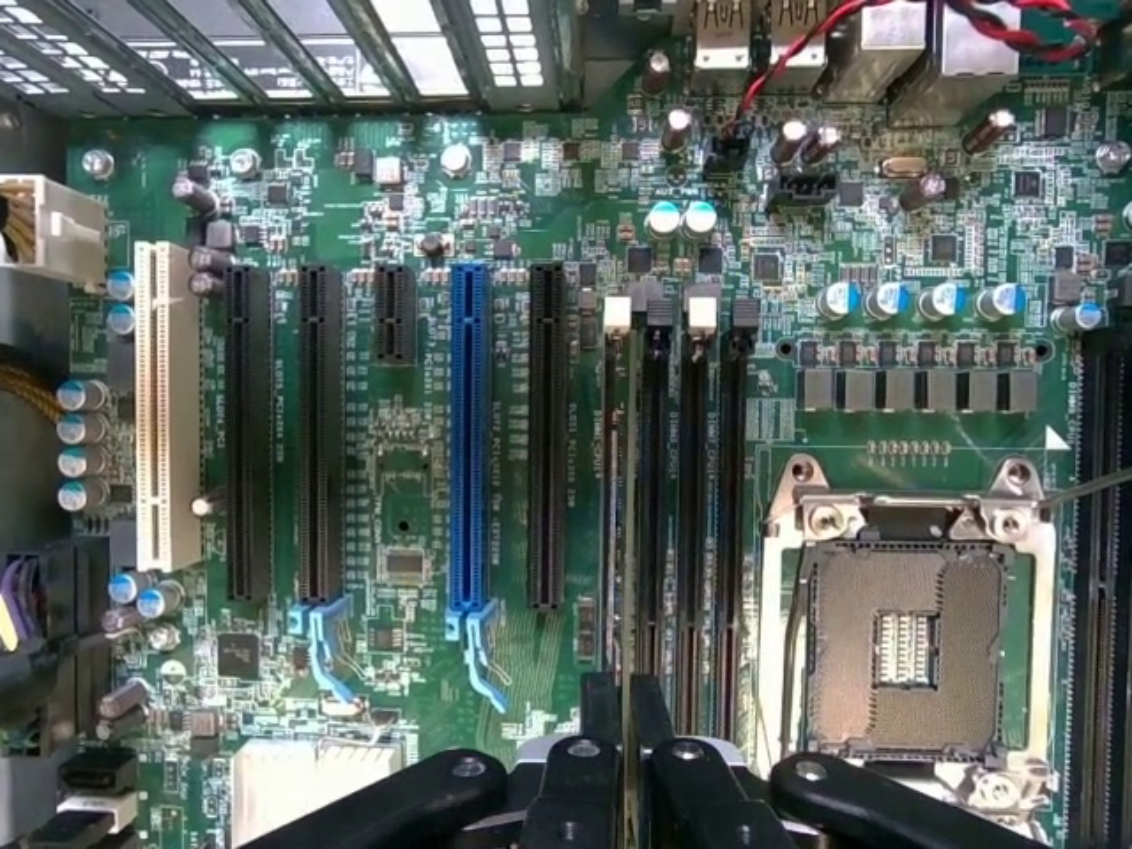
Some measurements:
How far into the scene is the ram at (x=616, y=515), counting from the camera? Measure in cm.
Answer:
I'd estimate 18.8 cm.
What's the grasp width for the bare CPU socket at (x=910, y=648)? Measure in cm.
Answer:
Best guess: 4.9 cm.
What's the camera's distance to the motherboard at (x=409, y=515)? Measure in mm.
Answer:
Estimated at 192 mm.
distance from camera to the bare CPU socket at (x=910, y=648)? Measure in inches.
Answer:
I'd estimate 7.3 in.
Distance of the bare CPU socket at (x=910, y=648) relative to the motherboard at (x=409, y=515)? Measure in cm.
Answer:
I get 14.0 cm.
